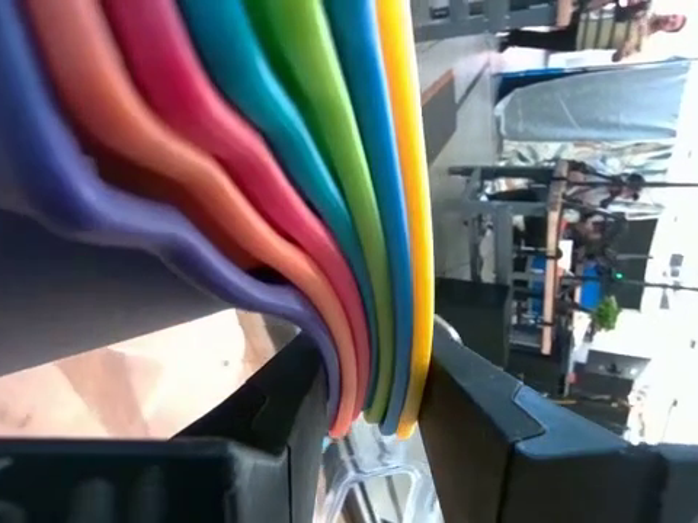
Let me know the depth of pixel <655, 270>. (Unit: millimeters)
The depth is 3640 millimeters.
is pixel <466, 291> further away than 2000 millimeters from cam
yes
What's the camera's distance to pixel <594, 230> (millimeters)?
Looks like 3630 millimeters.
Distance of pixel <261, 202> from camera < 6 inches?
yes
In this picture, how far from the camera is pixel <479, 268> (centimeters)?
Around 364.1 centimeters.
